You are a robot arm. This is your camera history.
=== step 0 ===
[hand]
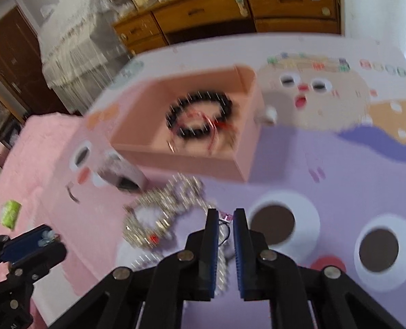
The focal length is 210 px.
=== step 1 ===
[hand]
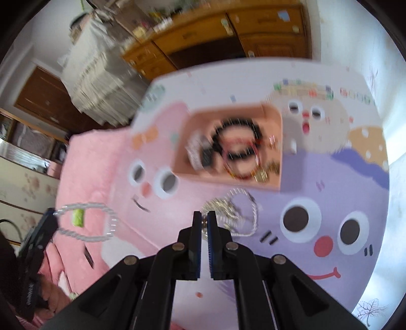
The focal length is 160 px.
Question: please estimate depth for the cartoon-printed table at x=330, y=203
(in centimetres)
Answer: 17.2 cm

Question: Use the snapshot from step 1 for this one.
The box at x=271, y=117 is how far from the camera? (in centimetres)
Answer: 23.3 cm

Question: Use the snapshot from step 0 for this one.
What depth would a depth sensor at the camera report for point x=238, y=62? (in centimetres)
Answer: 32.1 cm

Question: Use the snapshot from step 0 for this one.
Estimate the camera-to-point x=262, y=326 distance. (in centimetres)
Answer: 12.4 cm

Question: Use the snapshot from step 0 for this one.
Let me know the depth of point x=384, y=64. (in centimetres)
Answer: 20.1 cm

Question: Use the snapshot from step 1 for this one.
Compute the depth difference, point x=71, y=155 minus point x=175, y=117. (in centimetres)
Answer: 86.4 cm

